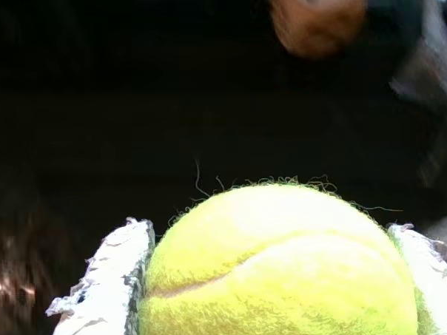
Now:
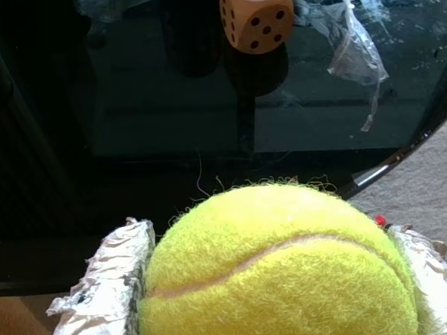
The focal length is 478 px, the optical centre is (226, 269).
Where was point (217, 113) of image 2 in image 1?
[254, 134]
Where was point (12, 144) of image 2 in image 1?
[23, 158]
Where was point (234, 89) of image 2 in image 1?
[276, 100]
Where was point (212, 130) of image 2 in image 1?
[247, 158]
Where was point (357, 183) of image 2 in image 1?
hidden
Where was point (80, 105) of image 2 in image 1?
[96, 108]
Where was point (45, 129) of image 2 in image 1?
[58, 139]
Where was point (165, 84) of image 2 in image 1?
[195, 86]
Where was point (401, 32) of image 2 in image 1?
out of view
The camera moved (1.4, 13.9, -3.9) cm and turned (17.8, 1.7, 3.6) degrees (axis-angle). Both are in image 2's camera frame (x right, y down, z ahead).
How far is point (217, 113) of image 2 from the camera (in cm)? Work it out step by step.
Same point in image 1: (254, 134)
Lens distortion: small
With the camera's turn undone = (254, 134) rotated by (-17.8, -1.7, -3.6) degrees = (235, 285)
Parallax in y = 285 − 113 = 172 px
Pixels from centre = 285 − 269 = 16 px
Depth = (focal length × move down − pixels from centre × move ahead) / parallax = (478 × 13.9 − 16 × (-3.9)) / 172 = (6644.2 − (-62.4)) / 172 = 6706.6 / 172 = 39.0 cm
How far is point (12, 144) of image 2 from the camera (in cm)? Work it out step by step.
Same point in image 1: (23, 158)
Lens distortion: small
With the camera's turn undone = (23, 158) rotated by (-17.8, -1.7, -3.6) degrees = (8, 321)
Parallax in y = 321 − 144 = 177 px
Pixels from centre = 321 − 269 = 52 px
Depth = (focal length × move down − pixels from centre × move ahead) / parallax = (478 × 13.9 − 52 × (-3.9)) / 177 = (6644.2 − (-202.8)) / 177 = 6847 / 177 = 38.7 cm
